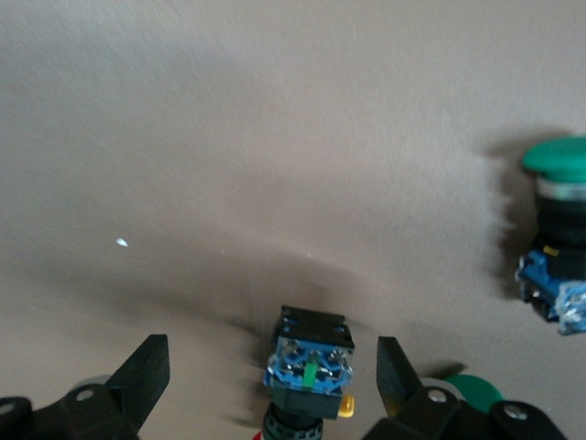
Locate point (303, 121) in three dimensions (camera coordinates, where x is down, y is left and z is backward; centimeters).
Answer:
(-4.3, -0.3, -14.8)

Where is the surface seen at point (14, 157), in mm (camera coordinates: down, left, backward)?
(-29, 121, -152)

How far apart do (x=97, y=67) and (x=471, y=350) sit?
21.4cm

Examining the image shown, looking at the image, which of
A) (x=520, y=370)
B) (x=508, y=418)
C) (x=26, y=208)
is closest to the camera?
(x=508, y=418)

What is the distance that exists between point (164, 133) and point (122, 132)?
0.02m

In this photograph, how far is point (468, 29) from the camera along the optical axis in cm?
13.8

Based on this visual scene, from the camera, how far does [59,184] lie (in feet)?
0.51

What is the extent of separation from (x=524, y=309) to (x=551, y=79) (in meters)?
0.10

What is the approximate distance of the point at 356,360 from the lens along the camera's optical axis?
179mm

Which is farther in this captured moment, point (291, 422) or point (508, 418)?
point (291, 422)

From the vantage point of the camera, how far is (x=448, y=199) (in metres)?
0.16

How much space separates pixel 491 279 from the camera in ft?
0.55

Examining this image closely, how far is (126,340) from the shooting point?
0.18 metres

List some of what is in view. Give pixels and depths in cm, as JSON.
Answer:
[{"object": "red-capped button", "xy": [309, 361], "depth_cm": 14.7}]

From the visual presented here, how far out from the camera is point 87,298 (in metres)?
0.17

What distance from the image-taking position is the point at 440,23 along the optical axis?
137mm

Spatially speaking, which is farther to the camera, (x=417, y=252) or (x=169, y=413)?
(x=169, y=413)

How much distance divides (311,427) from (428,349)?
0.07 meters
